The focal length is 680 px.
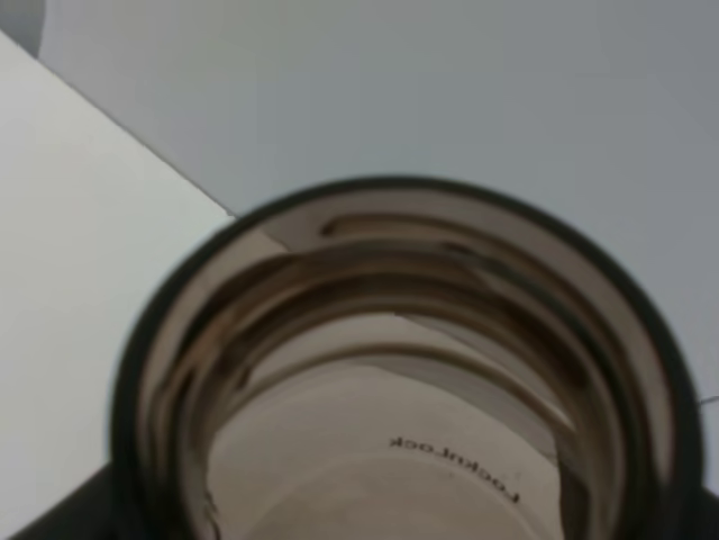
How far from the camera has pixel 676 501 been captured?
0.286ft

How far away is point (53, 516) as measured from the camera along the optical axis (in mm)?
85

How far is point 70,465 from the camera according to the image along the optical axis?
0.326 m

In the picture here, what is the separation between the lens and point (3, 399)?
1.088 ft

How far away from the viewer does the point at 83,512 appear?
8.6 centimetres
